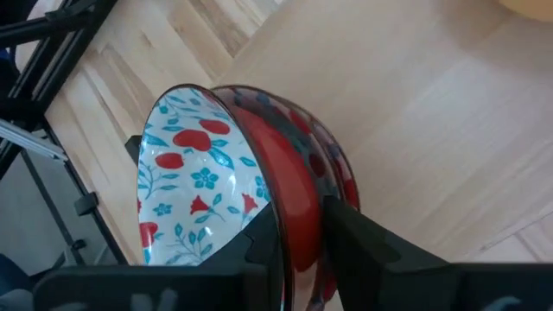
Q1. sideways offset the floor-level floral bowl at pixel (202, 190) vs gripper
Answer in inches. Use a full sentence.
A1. The sideways correction needed to align the end effector with the floor-level floral bowl at pixel (202, 190) is 2.0 in to the left.

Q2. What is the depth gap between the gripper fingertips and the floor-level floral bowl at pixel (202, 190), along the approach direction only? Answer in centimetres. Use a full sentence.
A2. Moving straight along its axis, the tool tip reaches the level of the floor-level floral bowl at pixel (202, 190) after 4.2 cm.

